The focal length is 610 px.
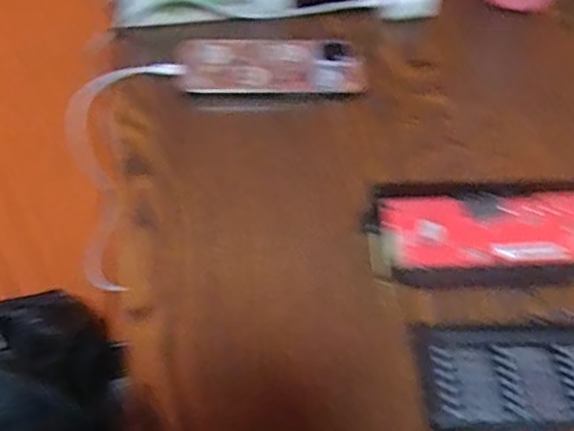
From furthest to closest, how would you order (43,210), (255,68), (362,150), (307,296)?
(43,210) > (255,68) > (362,150) > (307,296)

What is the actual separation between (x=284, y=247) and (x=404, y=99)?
17.6 cm

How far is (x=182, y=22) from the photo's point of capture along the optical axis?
1.814 ft

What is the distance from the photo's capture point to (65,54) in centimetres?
66.6

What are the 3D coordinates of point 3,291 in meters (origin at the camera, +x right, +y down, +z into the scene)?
(-0.430, 0.116, 0.952)

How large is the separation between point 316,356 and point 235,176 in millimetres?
150

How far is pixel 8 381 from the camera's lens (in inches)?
21.25

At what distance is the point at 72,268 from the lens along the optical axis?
0.97m

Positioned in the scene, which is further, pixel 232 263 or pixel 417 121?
pixel 417 121

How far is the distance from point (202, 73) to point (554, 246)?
298 mm

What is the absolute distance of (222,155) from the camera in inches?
17.77

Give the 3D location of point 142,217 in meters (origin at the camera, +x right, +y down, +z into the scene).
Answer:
(-0.096, 0.001, 0.412)

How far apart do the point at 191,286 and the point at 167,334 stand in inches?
1.33

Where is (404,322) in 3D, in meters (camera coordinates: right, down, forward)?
(0.068, 0.062, 0.353)

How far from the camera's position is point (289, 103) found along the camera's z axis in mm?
488

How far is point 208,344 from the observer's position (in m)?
0.35

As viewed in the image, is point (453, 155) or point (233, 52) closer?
point (453, 155)

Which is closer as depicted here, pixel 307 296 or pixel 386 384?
pixel 386 384

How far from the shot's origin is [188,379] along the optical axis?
0.33 m

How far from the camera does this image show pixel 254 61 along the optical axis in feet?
1.65

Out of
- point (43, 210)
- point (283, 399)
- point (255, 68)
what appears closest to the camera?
point (283, 399)

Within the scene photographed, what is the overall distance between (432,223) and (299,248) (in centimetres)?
8.7

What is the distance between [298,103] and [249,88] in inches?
1.59
